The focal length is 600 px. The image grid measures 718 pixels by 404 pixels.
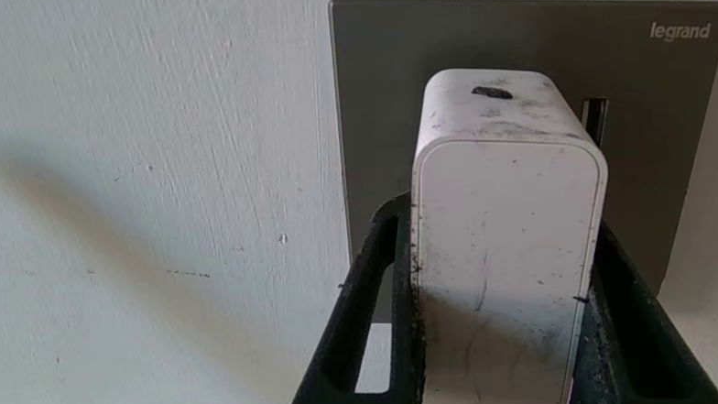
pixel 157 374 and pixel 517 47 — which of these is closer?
pixel 517 47

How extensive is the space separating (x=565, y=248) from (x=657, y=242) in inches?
2.79

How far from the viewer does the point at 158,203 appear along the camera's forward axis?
0.17 m

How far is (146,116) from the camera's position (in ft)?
0.52

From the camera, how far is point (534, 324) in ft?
0.32

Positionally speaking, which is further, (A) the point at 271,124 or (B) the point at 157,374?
(B) the point at 157,374

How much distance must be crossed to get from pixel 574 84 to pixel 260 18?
7.4 centimetres

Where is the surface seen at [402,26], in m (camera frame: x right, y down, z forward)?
(0.010, -0.038, 0.133)

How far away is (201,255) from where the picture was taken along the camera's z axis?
0.18m

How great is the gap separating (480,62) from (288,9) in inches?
1.81

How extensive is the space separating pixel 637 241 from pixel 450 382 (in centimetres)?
7.4

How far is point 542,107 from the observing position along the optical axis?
4.01 inches

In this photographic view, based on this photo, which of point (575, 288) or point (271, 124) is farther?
point (271, 124)

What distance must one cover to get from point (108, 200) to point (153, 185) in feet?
0.05

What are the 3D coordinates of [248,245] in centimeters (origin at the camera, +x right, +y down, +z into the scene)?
(-3.1, 1.3, 17.4)

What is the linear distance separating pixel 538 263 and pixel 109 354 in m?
0.16

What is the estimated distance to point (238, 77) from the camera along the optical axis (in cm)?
15.2

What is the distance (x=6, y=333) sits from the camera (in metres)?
0.20

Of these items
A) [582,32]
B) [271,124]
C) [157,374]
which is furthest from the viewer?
[157,374]

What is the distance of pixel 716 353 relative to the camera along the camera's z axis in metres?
0.18

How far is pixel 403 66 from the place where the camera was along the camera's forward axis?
0.14 metres

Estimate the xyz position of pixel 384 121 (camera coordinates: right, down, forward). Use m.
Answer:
(0.006, -0.019, 0.143)

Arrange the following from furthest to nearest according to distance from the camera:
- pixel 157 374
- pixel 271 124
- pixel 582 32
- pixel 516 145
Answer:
1. pixel 157 374
2. pixel 271 124
3. pixel 582 32
4. pixel 516 145
